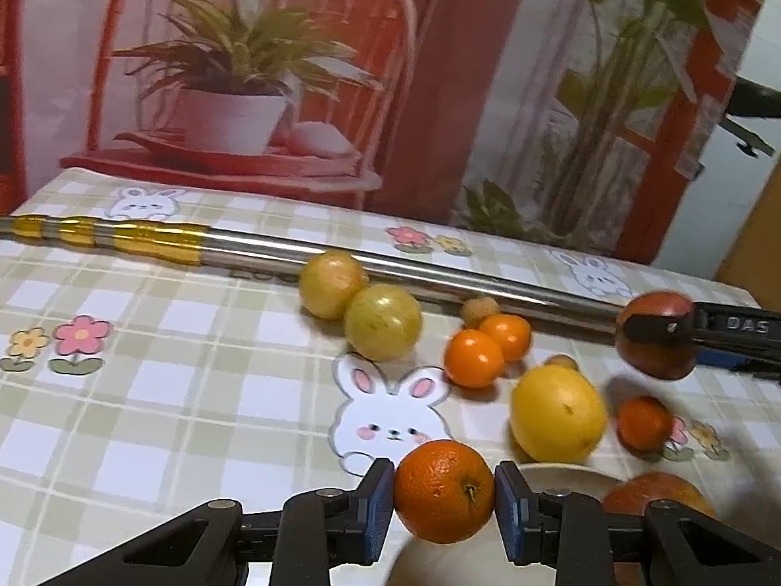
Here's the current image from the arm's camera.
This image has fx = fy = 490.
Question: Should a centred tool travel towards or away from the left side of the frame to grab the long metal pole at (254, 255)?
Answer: towards

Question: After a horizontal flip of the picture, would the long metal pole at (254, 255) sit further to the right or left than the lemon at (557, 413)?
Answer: right

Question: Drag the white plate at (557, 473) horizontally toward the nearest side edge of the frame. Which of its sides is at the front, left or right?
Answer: right

